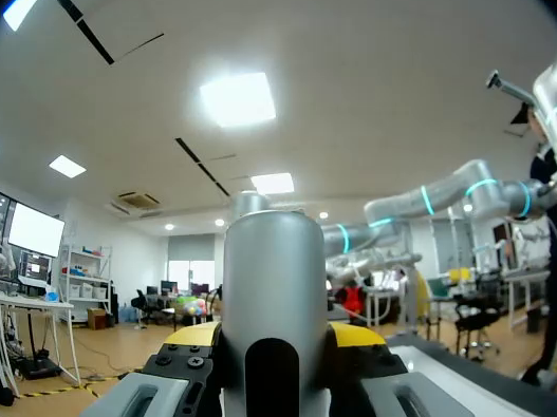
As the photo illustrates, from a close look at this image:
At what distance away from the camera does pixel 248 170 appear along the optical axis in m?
3.22

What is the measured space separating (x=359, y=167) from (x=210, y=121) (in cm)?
217.8

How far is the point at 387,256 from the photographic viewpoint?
1.74 meters

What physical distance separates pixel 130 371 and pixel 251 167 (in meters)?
3.04

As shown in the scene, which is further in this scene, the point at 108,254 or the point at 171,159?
the point at 108,254

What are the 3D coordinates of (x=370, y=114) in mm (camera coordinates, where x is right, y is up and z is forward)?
(986, 1039, 2138)

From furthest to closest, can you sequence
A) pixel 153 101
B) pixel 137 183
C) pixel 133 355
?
pixel 137 183 > pixel 133 355 > pixel 153 101

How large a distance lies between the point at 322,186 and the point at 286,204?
0.88 meters

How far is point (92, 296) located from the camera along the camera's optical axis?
304.3 cm

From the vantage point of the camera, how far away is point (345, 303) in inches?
156.34

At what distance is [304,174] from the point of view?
3.40 metres

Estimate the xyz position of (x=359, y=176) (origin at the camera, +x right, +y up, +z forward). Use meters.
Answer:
(1.313, 0.530, 3.449)

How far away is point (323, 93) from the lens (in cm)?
191.8

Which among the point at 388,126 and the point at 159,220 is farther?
the point at 159,220

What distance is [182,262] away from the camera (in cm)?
540.2

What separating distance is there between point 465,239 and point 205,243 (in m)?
6.27

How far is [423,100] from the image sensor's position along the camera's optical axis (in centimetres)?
180.7
